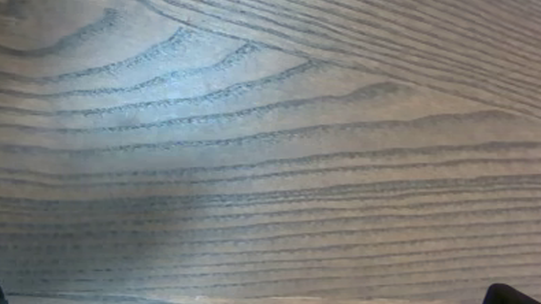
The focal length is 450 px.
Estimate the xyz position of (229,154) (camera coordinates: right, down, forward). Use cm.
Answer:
(-1.9, 0.1, 20.4)

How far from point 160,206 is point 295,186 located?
67 millimetres

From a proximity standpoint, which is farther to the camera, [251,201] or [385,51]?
[385,51]

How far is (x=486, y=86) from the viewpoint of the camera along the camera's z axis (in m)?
0.269

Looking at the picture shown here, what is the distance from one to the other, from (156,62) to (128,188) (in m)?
0.055

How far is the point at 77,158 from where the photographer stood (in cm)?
17.5

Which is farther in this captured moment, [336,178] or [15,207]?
[336,178]

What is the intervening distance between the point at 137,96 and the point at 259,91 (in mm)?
56

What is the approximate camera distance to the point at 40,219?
0.172 m

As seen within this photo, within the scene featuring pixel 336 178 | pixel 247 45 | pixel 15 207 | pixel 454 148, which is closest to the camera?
pixel 15 207

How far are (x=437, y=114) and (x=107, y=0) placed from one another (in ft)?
0.598

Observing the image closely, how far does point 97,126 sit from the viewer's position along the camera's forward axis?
0.580 feet

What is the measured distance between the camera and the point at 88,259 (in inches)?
7.18

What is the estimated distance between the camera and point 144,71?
182 millimetres

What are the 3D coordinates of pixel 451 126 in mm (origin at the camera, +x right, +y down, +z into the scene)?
(102, -14, 261)

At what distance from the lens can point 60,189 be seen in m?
0.174

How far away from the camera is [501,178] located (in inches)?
11.23

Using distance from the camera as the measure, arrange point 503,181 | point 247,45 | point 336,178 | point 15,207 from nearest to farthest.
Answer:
point 15,207
point 247,45
point 336,178
point 503,181

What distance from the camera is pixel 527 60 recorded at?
0.281m

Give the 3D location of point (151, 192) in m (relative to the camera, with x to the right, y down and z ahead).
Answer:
(-0.052, 0.018, 0.190)

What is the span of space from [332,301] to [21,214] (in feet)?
0.526

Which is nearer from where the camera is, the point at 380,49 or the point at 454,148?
the point at 380,49

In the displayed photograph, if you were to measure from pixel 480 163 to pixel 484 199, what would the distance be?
2.3cm
